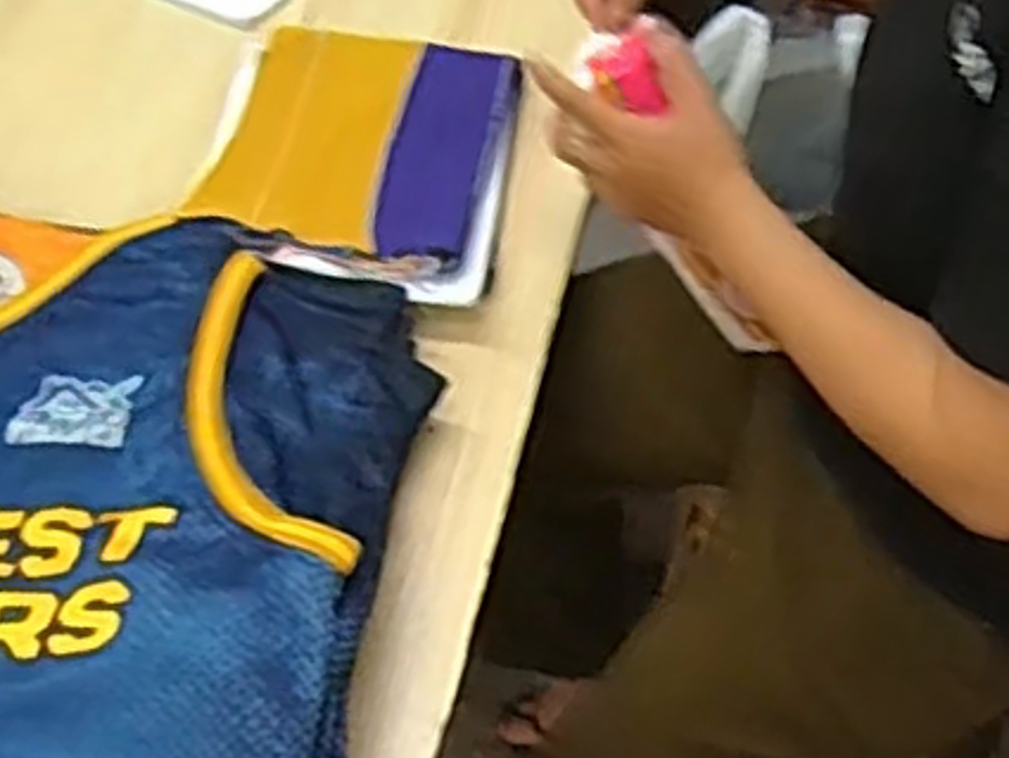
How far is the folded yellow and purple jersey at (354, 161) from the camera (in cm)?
101.8
